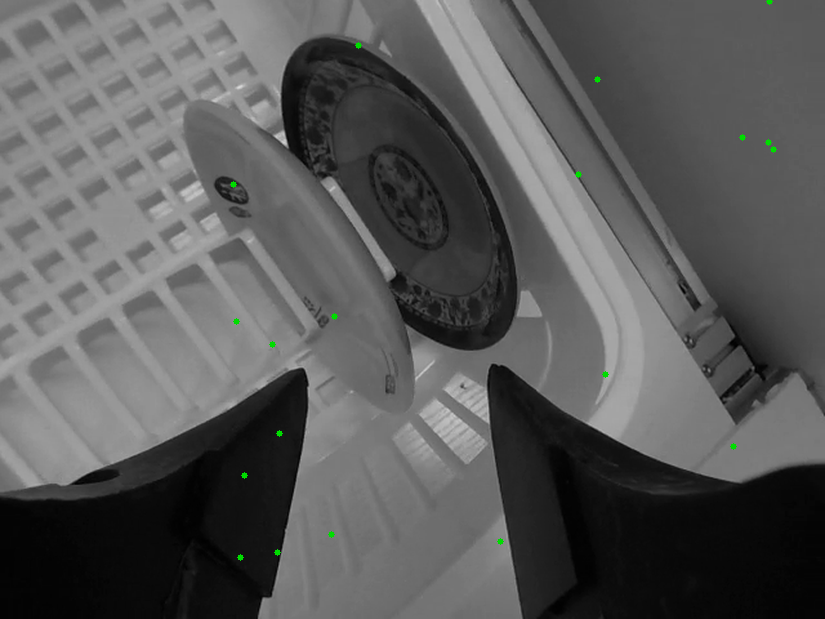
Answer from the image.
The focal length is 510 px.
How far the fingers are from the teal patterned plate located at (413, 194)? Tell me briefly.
0.107 metres in a straight line.

